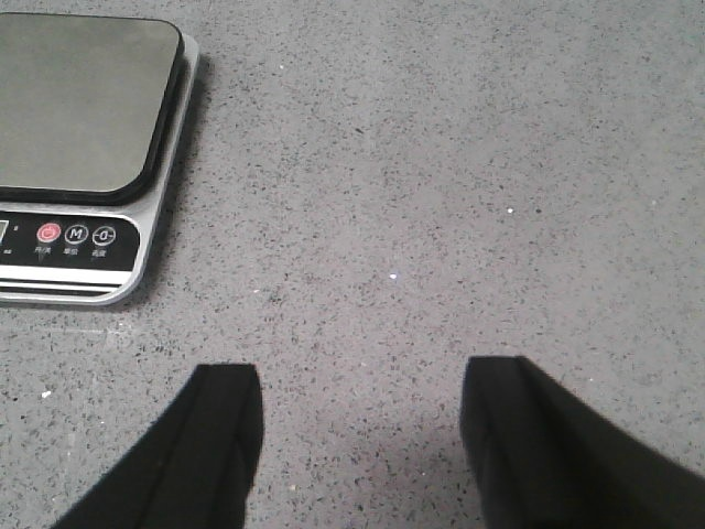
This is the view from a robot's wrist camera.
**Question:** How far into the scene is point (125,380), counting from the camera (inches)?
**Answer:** Approx. 10.7 inches

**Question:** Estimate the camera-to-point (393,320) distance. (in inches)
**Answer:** Approx. 11.6 inches

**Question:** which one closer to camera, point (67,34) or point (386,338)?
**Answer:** Point (386,338)

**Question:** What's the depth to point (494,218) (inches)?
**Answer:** Approx. 13.1 inches

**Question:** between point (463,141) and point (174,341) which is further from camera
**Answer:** Point (463,141)

